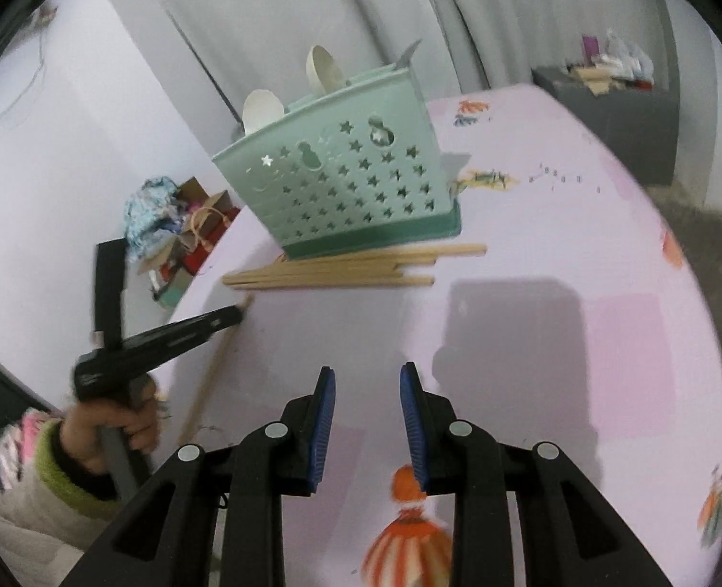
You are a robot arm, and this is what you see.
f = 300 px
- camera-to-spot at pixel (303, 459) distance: 6.6 centimetres
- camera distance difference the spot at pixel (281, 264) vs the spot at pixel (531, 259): 12.6 centimetres
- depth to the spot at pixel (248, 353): 24.4 centimetres
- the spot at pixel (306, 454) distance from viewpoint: 6.8 centimetres
